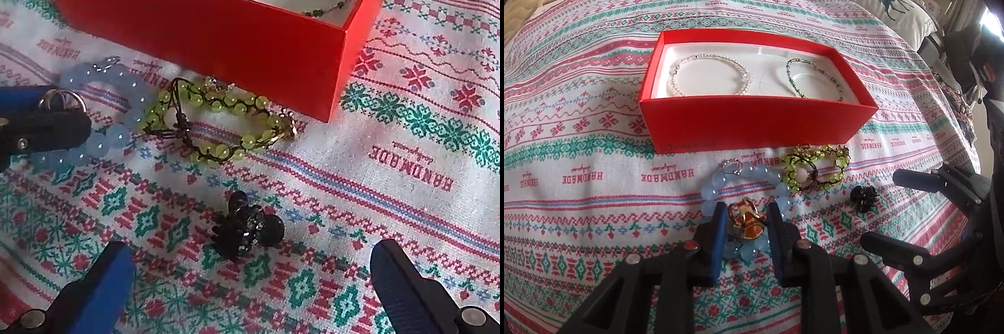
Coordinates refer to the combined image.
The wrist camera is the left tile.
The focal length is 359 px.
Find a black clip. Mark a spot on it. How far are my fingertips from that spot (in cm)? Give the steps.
Where the fingertips would meet: at (255, 248), depth ~ 12.9 cm
Black clip: at (245, 232), depth ~ 12.6 cm
Forward = object depth - fingertip depth = 12.6 - 12.9 = -0.3 cm
Right of the fingertips ~ -0.4 cm
Down from the fingertips ~ -0.7 cm
Straight-line distance = sqrt(forward**2 + right**2 + down**2) = sqrt((-0.3)**2 + (-0.4)**2 + (-0.7)**2) = 0.9 cm
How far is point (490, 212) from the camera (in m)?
0.136
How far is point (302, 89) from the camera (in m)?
0.147
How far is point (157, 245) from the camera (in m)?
0.138
